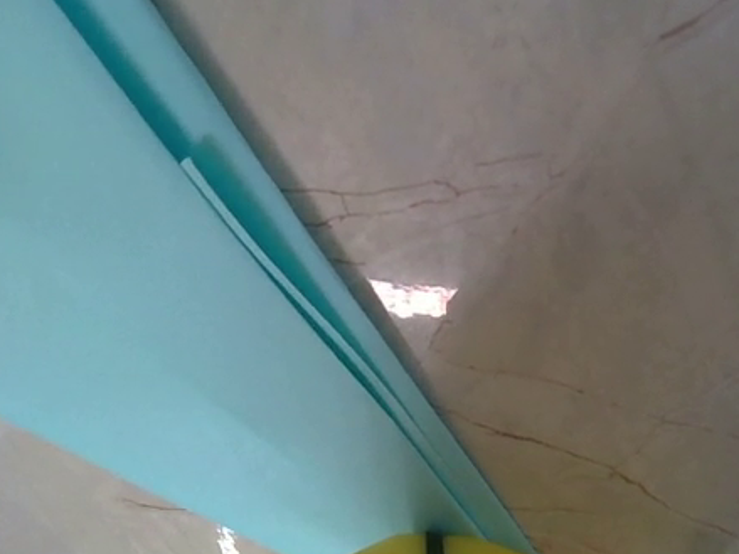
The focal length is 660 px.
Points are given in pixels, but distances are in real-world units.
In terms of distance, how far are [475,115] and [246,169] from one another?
0.027 metres

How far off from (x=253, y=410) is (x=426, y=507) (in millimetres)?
27

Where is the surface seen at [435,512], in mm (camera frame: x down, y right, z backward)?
(31, 9, -85)

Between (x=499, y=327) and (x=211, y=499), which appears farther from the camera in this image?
(x=211, y=499)

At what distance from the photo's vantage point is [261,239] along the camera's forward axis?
79 mm

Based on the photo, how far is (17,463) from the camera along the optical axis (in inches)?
5.29

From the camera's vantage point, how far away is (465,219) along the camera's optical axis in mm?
67

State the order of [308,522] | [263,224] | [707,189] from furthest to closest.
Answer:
[308,522], [263,224], [707,189]

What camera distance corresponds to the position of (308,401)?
0.283 feet

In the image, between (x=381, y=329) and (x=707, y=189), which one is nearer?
(x=707, y=189)

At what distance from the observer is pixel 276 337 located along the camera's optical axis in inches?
3.29

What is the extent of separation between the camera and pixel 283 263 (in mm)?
79

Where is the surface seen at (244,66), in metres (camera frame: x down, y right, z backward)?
(-0.022, -0.013, -0.071)

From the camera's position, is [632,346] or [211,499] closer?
[632,346]

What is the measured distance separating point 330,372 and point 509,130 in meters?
0.038

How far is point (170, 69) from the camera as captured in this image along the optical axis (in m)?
0.074

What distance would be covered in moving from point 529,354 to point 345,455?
0.031 metres

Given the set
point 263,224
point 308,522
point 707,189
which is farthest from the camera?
point 308,522

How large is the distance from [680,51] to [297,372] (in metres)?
0.056

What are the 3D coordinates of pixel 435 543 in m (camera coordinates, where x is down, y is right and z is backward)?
(0.034, 0.008, -0.083)

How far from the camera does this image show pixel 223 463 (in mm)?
101

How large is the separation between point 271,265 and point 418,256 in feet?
0.061

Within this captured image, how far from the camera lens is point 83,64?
7.9 cm
